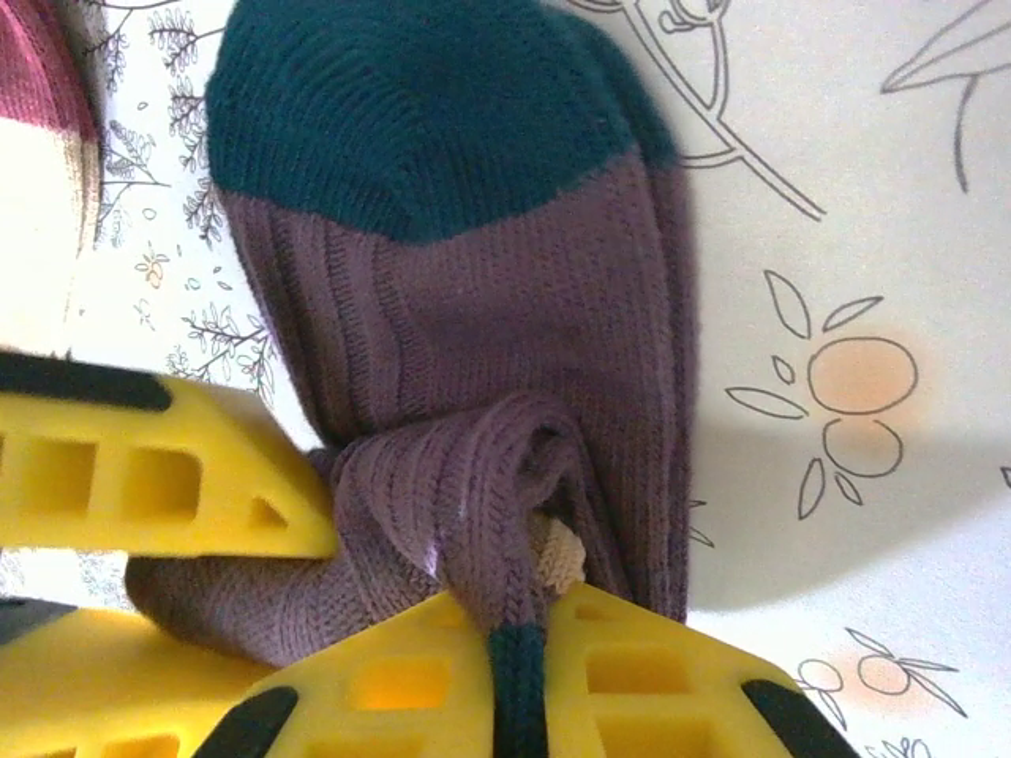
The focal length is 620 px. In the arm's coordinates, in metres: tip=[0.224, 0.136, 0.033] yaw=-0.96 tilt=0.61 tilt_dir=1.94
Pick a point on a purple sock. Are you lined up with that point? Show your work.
Purple sock: at (458, 316)
Going straight down, the gripper lands at: (594, 536)
Offset right in the picture ≈ -0.020 m
Offset up in the picture ≈ 0.041 m
Picture right, in the arm's axes = (cos(yaw), sin(yaw)) = (cos(-0.96), sin(-0.96)) = (0.574, -0.819)
Picture up, in the arm's axes = (-sin(yaw), cos(yaw)) = (0.819, 0.574)
Move = offset right × picture right + offset up × picture up = -0.020 × (0.574, -0.819) + 0.041 × (0.819, 0.574) = (0.022, 0.040) m
New position = tip + move = (0.224, 0.136) + (0.022, 0.040) = (0.246, 0.176) m
Distance to move = √(0.022² + 0.040²) = 0.046 m
Lined up (within 0.02 m)? 0.046 ≥ 0.02, so no
